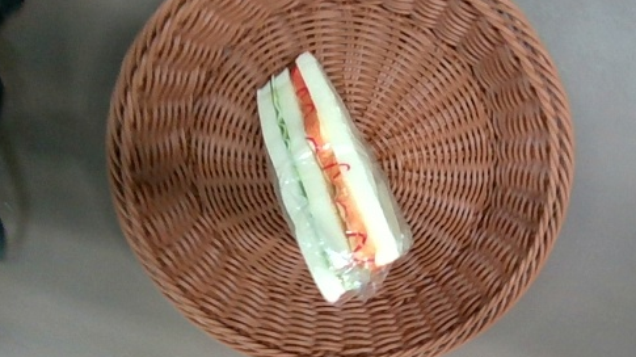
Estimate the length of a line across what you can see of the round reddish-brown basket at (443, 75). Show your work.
Physical size: about 28.6 cm
Edges: (109, 151), (572, 151)
Apparent size = 572 - 109 = 463 px
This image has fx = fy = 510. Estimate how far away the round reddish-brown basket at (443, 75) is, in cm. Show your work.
Distance = focal length * physical size / apparent size = 510 * 28.6 / 463 = 31.5 cm
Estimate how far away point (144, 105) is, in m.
0.311
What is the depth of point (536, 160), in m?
0.327
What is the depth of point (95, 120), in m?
0.358
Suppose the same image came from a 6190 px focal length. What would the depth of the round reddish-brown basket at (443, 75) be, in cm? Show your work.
Distance = focal length * physical size / apparent size = 6190 * 28.6 / 463 = 382.4 cm
